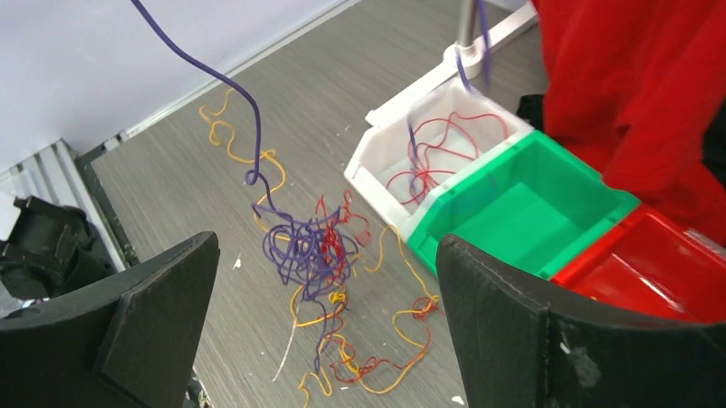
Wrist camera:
Should the TCP slide left or right to align with the red bin @ [649, 270]?
Answer:
right
Where along the depth axis is the red bin @ [649, 270], counting from the camera (inches)? Digits only.
Answer:
15.1
How much farther forward along the tool axis is the green plastic bin @ [532, 208] than the fingertips (inches)? Digits only.
Answer:
7.8
I need to center on the green plastic bin @ [532, 208]. Shift left or right?
Answer:
right
